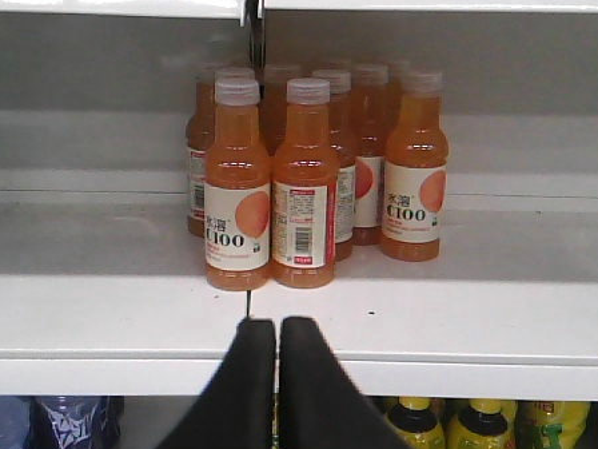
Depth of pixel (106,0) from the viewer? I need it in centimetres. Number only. 41.8
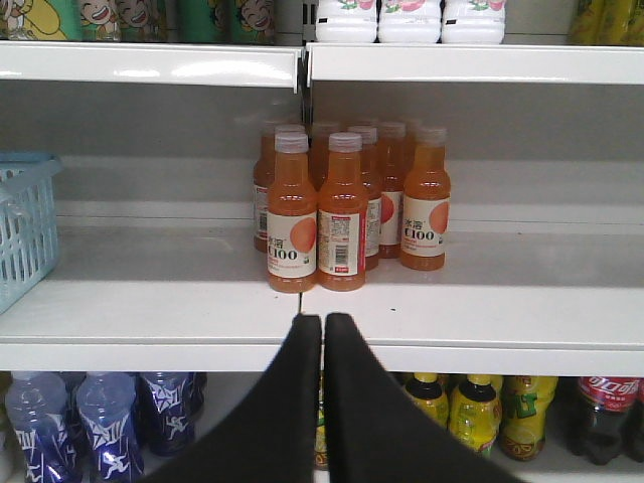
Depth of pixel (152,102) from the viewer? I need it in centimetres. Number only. 78.6
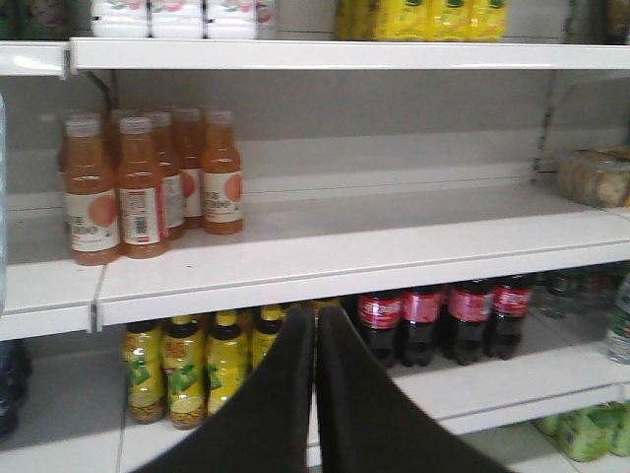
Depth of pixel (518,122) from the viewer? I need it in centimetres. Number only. 107.5
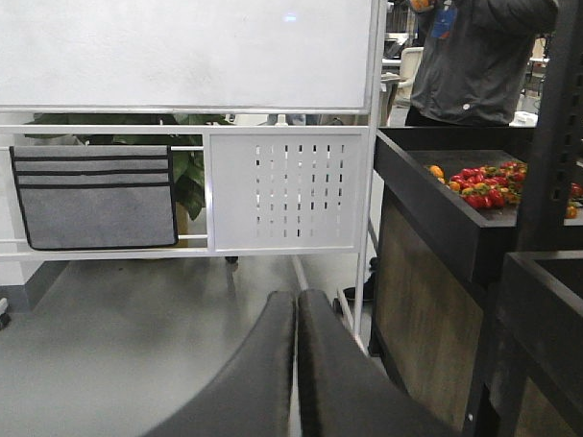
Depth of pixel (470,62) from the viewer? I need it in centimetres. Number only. 136.4
